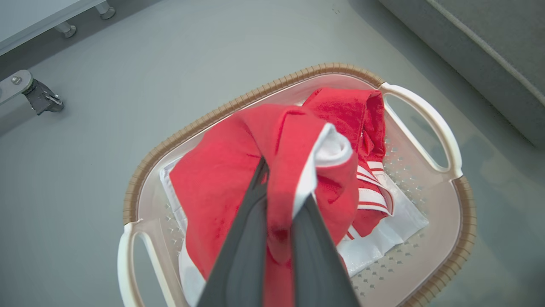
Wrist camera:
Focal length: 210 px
Comparing the handle at (425, 114) and the basket at (408, 171), the more distant object is the basket.
When point (503, 65) and point (160, 263) are compared by distance to the camera, the closer is point (160, 263).
Between the white liner at (382, 232) and point (399, 46), the one that comes first in depth is the white liner at (382, 232).
A straight line from the handle at (425, 114) to the white liner at (382, 232) would be 0.141 m long.
Point (193, 108) lies at roughly 0.385 m from the camera.
In the real scene, the basket at (408, 171) and point (331, 49) are separated by 0.292 m, point to point.
